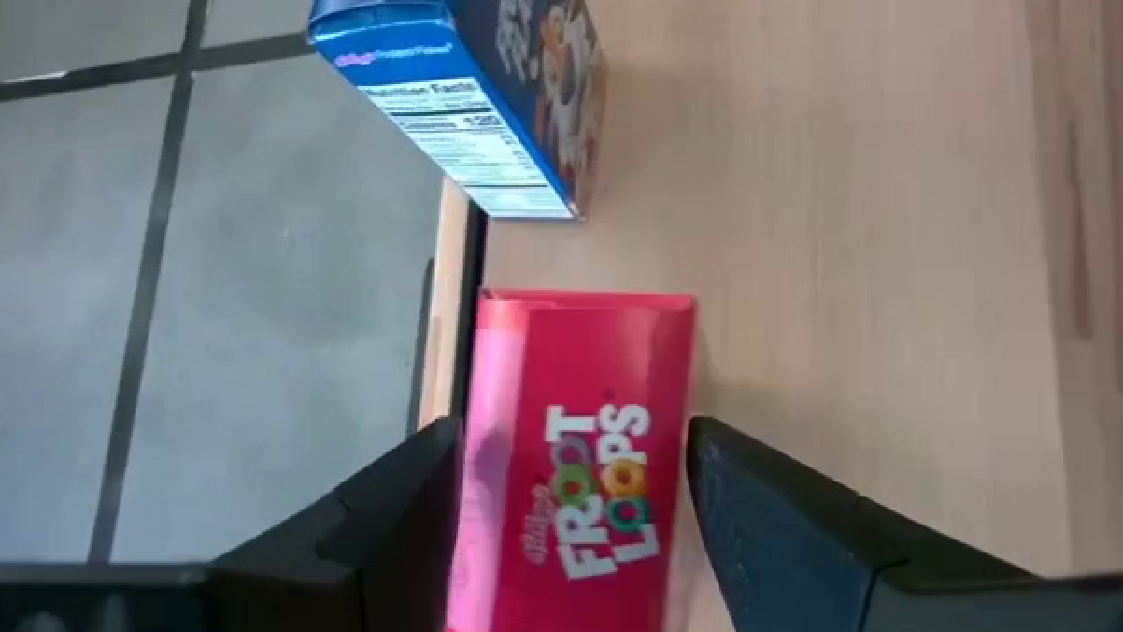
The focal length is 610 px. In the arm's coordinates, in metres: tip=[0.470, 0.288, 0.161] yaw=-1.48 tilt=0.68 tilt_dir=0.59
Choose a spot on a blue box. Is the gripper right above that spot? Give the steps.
Blue box: pixel (469, 94)
Going straight down, the gripper lands at: (585, 448)
Gap right in the image ≈ -0.032 m
Gap up in the image ≈ 0.091 m
Image right, in the arm's axes = (cos(yaw), sin(yaw)) = (cos(-1.48), sin(-1.48)) = (0.091, -0.996)
Image up, in the arm's axes = (-sin(yaw), cos(yaw)) = (0.996, 0.091)
Move = gap right * image right + gap up * image up = -0.032 * (0.091, -0.996) + 0.091 * (0.996, 0.091) = (0.088, 0.040) m
Target = tip + move = (0.470, 0.288) + (0.088, 0.040) = (0.558, 0.328) m
Length of the move = sqrt(0.088^2 + 0.040^2) = 0.097 m
Lined up (within 0.02 m)? 0.097 >= 0.02, so no
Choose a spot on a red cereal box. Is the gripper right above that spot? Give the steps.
Red cereal box: pixel (580, 477)
Going straight down, the gripper lands at: (585, 448)
Gap right in the image ≈ 0.001 m
Gap up in the image ≈ -0.005 m
Image right, in the arm's axes = (cos(yaw), sin(yaw)) = (cos(-1.48), sin(-1.48)) = (0.091, -0.996)
Image up, in the arm's axes = (-sin(yaw), cos(yaw)) = (0.996, 0.091)
Move = gap right * image right + gap up * image up = 0.001 * (0.091, -0.996) + (-0.005) * (0.996, 0.091) = (-0.005, -0.001) m
Target = tip + move = (0.470, 0.288) + (-0.005, -0.001) = (0.465, 0.287) m
Length of the move = sqrt((-0.005)^2 + (-0.001)^2) = 0.005 m
Lined up (within 0.02 m)? 0.005 < 0.02, so yes
